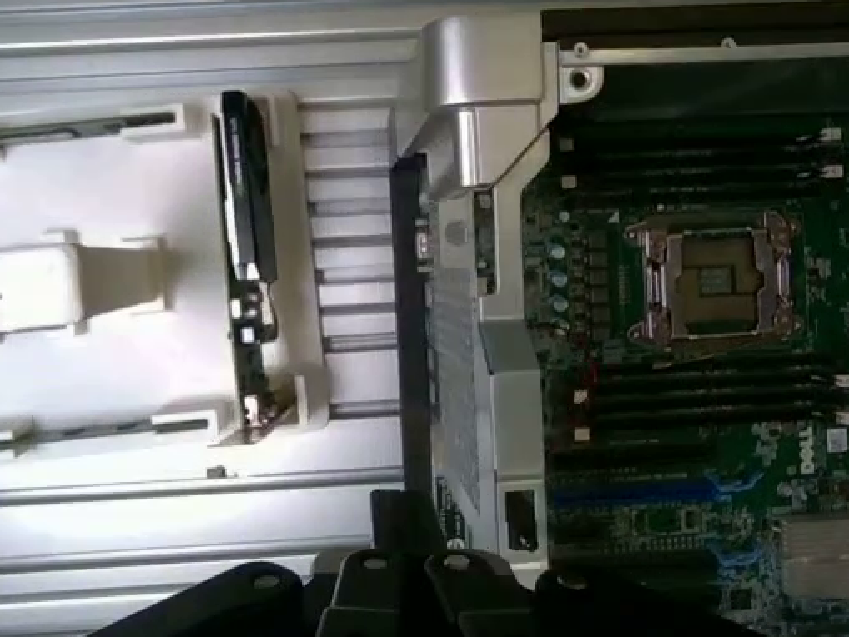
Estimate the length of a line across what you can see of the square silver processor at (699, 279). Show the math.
Actual span ≈ 8.4 cm
Edge pixels: (644, 281), (789, 276)
Span in pixels = √((789 − 644)² + (281 − 276)²) = 145 px
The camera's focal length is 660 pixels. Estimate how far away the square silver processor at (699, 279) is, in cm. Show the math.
Distance from the camera = focal length × actual span / span in pixels = 660 × 8.4 / 145 = 38.2 cm
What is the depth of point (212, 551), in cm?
38.2
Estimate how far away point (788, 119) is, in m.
0.37
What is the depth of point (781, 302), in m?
0.37
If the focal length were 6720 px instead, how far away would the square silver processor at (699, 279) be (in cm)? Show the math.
Distance from the camera = focal length × actual span / span in pixels = 6720 × 8.4 / 145 = 389.3 cm
